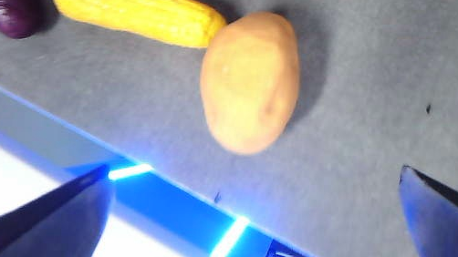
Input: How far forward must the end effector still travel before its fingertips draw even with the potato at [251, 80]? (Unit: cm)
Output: 11.2 centimetres
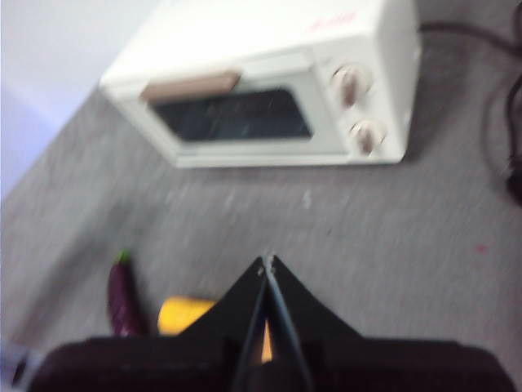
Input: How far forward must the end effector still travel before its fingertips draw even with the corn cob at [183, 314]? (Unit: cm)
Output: 23.1 centimetres
